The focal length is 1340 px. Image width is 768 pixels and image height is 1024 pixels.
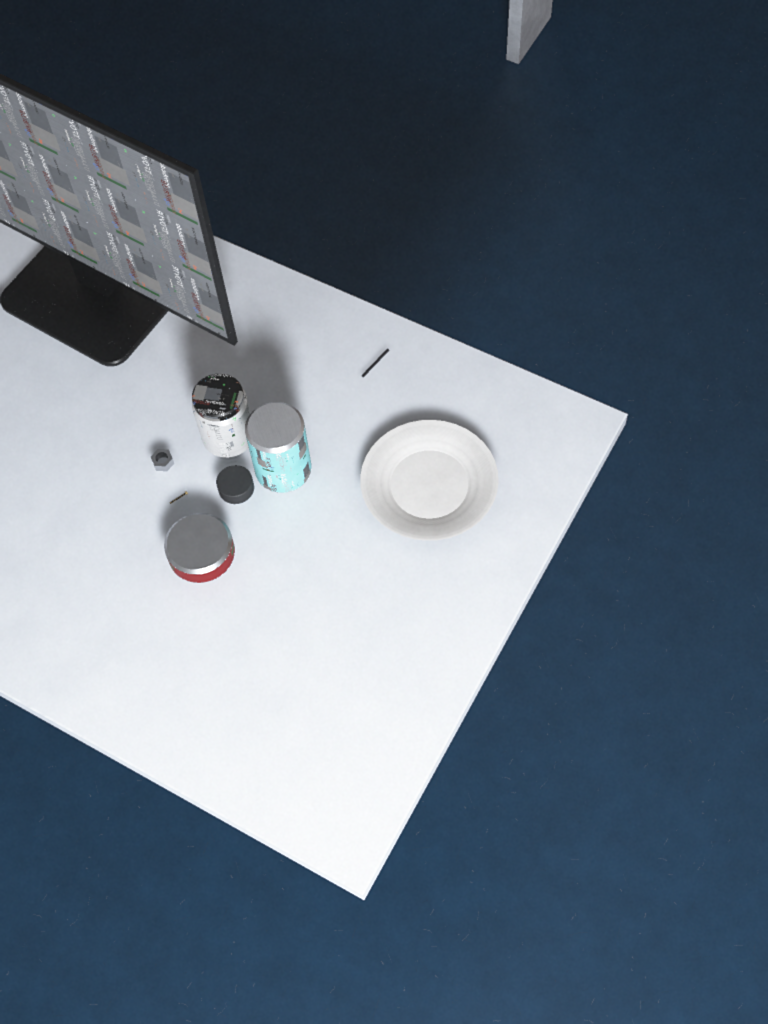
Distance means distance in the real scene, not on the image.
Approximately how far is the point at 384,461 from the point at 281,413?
6.28 inches

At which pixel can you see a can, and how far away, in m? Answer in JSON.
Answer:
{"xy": [278, 447], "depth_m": 1.642}

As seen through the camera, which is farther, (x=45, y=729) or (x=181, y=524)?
(x=45, y=729)

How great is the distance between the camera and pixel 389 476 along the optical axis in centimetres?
173.7

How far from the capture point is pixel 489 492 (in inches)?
67.29

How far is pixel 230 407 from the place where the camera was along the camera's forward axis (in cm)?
167.9

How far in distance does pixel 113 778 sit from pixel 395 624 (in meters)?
1.09

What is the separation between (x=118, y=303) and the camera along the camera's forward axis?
1.88 meters

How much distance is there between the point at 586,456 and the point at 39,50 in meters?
2.32

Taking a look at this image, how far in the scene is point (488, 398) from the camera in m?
1.79

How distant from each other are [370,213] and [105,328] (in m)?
1.41

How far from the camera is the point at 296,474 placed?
67.11 inches

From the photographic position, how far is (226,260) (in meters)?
1.92

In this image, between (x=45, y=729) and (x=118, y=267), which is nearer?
(x=118, y=267)

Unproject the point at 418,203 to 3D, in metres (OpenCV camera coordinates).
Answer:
(0.081, -0.724, 3.155)

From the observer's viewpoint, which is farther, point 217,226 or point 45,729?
point 217,226

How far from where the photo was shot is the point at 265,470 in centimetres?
168.8

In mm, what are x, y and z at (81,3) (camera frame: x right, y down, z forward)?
(-790, -1328, 3509)
